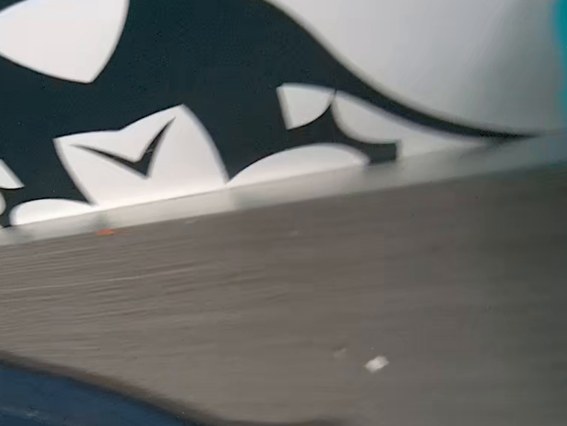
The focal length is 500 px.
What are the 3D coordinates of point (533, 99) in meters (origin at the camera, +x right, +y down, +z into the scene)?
(0.135, -0.058, 0.368)

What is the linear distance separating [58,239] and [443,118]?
29.7cm

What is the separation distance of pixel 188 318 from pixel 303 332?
7.9cm

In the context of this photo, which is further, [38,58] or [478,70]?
[478,70]

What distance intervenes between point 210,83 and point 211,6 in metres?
0.051

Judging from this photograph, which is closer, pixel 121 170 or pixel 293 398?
pixel 293 398

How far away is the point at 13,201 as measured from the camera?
0.425 m

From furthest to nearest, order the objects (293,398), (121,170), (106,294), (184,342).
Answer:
(121,170)
(106,294)
(184,342)
(293,398)

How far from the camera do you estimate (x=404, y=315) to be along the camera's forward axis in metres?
0.324

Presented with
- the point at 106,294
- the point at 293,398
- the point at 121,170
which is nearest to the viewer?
the point at 293,398

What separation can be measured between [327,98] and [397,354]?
0.506 feet

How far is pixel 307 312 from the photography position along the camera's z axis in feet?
1.098

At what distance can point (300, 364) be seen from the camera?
31.9cm

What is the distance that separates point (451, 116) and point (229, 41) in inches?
5.84

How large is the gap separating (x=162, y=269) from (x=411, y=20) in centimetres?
20.8

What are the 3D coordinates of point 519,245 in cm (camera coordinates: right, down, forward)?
(12.2, 2.0, 33.5)

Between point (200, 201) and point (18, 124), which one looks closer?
point (18, 124)

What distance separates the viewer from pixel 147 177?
1.337ft

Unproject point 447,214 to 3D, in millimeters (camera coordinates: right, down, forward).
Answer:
(91, 4, 353)

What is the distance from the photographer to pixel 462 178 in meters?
0.373

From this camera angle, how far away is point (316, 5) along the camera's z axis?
306 millimetres

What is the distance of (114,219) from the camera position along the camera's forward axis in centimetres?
41.8

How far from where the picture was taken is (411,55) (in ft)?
1.103
